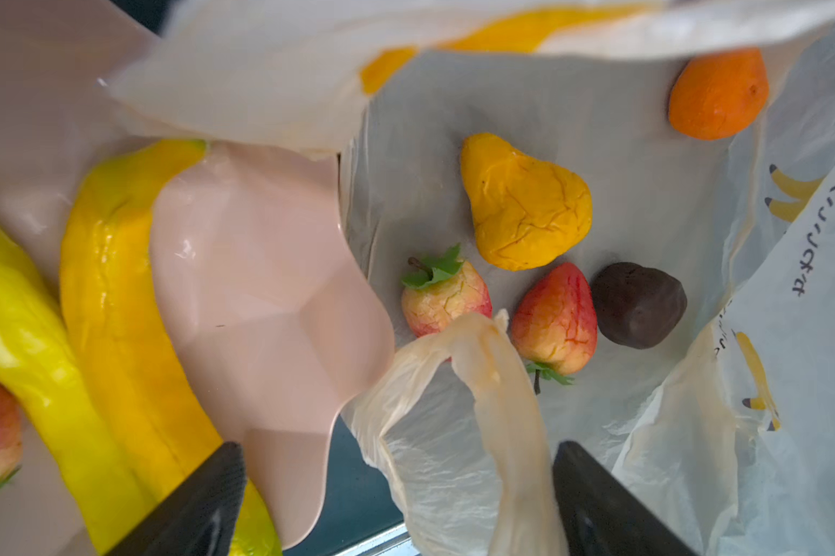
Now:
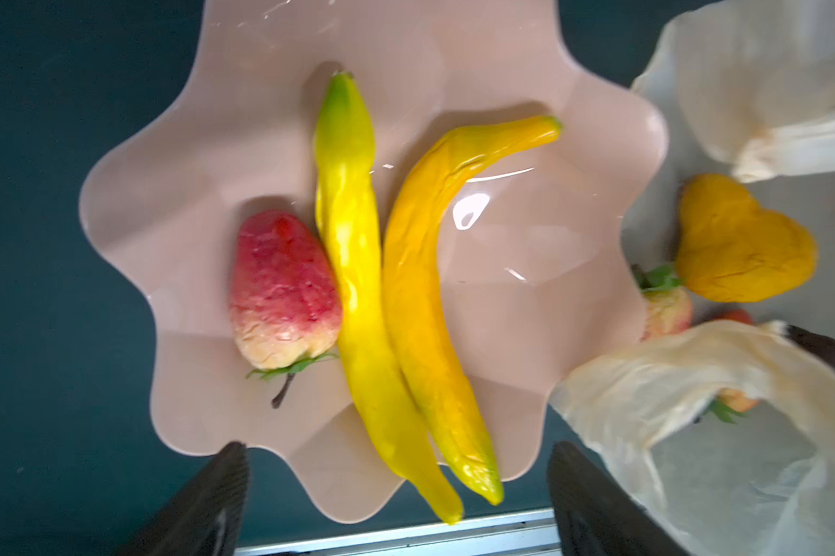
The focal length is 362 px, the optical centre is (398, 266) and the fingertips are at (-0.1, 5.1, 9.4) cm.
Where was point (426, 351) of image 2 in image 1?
[142, 438]
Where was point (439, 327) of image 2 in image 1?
[154, 404]
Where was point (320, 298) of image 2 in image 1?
out of view
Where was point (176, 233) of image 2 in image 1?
out of view
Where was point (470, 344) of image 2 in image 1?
[245, 394]
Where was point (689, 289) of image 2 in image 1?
[485, 264]
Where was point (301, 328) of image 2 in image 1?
out of view
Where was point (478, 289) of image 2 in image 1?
[239, 330]
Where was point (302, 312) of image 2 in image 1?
out of view
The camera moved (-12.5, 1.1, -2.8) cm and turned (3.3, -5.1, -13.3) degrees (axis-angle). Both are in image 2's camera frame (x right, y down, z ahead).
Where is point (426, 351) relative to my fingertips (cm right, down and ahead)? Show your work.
Same point in image 1: (142, 438)
Lens distortion: small
With the camera's turn undone = (142, 438) rotated by (-3.3, 5.1, 13.3) degrees = (149, 394)
Parallax in x = 149 - 426 = -277 px
Pixels from centre = 149 - 398 = -249 px
Depth = (focal length * move right - pixels from centre * move ahead) / parallax = (362 * (-12.5) - (-249) * (-2.8)) / (-277) = (-4525 - 697.2) / (-277) = -5222.2 / (-277) = 18.9 cm
Right of the camera ≈ 1.5 cm
Down from the camera ≈ 4.2 cm
Offset = (right, down, depth) - fingertips = (1.5, 4.2, 18.9) - (-0.1, 5.1, 9.4) = (1.6, -0.9, 9.5) cm
Between the fingers? no
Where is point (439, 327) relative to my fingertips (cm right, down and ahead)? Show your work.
Same point in image 1: (154, 404)
Lens distortion: small
With the camera's turn undone = (154, 404) rotated by (-3.3, 5.1, 13.3) degrees = (168, 365)
Parallax in x = 168 - 439 = -271 px
Pixels from centre = 168 - 398 = -230 px
Depth = (focal length * move right - pixels from centre * move ahead) / parallax = (362 * (-12.5) - (-230) * (-2.8)) / (-271) = (-4525 - 644) / (-271) = -5169 / (-271) = 19.1 cm
Right of the camera ≈ 2.2 cm
Down from the camera ≈ 3.0 cm
Offset = (right, down, depth) - fingertips = (2.2, 3.0, 19.1) - (-0.1, 5.1, 9.4) = (2.3, -2.1, 9.7) cm
Between the fingers? no
